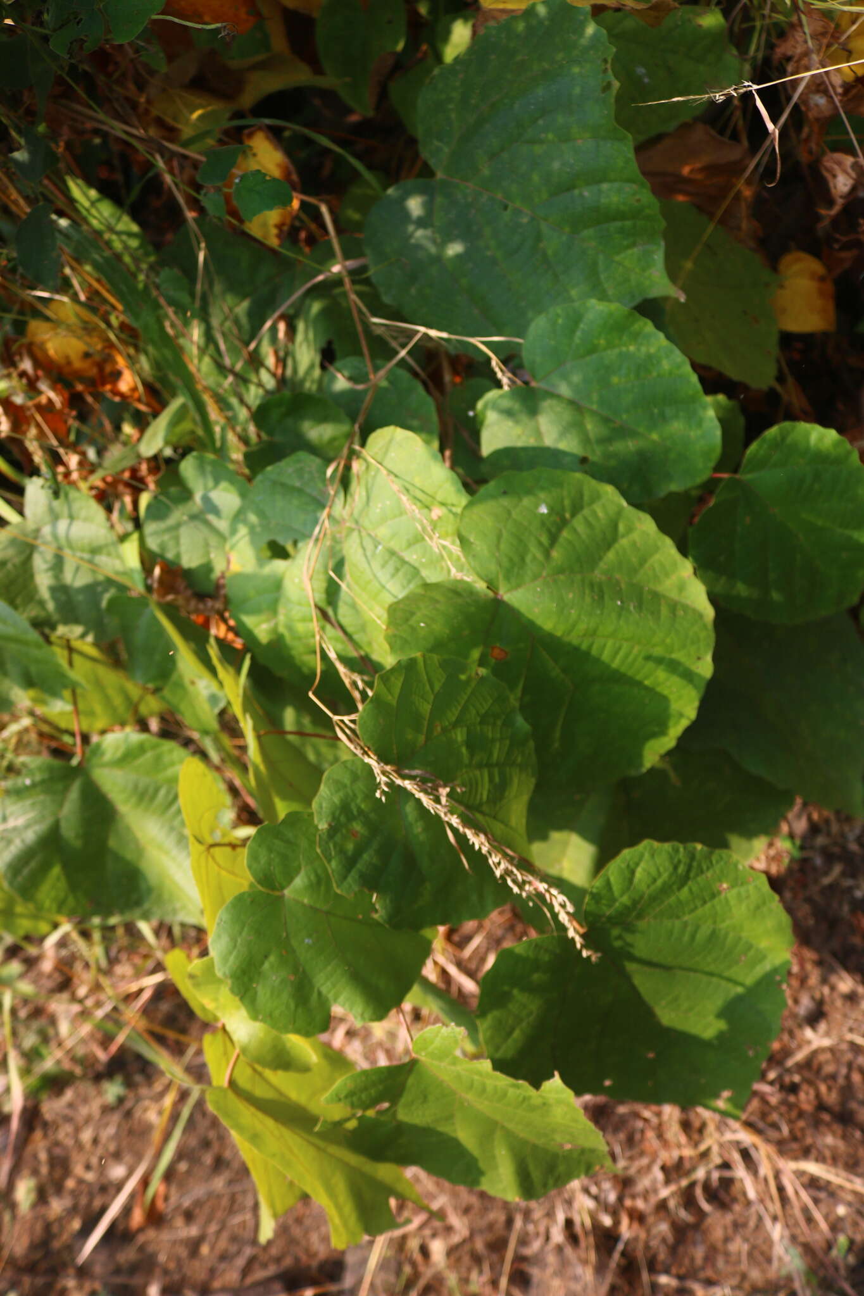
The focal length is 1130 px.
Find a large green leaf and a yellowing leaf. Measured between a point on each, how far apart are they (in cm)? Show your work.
Large green leaf: pixel (571, 623), depth ≈ 46.0 cm
Yellowing leaf: pixel (273, 168), depth ≈ 56.4 cm
Gap across the image ≈ 26.6 cm
Depth gap = 56.4 − 46.0 = 10.4 cm
Total distance = √(gap across the image² + depth gap²) = √(26.6² + 10.4²) = 28.6 cm
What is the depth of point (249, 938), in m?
0.433
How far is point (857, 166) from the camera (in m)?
0.525
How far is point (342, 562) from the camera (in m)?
0.500
